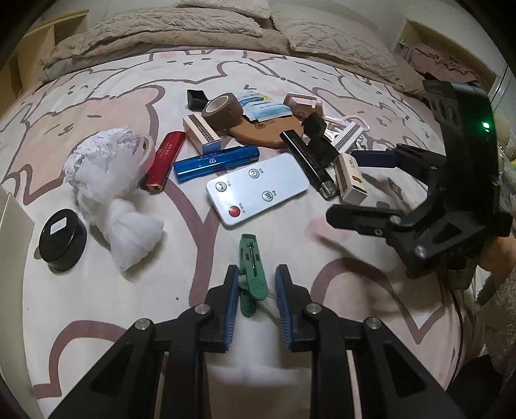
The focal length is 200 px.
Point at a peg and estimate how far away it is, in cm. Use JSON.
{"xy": [252, 274], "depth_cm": 10.5}
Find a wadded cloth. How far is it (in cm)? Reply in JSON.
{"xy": [110, 180], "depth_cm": 10.2}
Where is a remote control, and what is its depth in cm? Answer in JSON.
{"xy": [257, 189], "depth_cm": 15.5}
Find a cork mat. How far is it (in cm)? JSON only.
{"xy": [268, 134], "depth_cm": 20.1}
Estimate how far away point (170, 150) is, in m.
0.171
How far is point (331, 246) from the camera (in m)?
0.147
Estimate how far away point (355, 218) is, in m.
0.116
